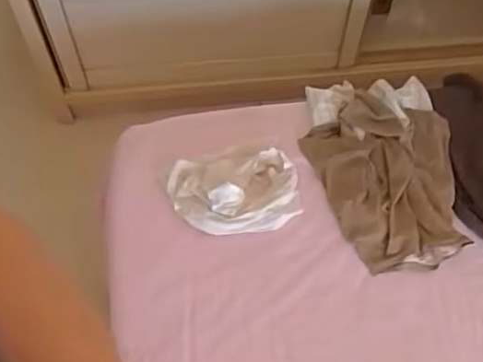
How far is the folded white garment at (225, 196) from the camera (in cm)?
103.8
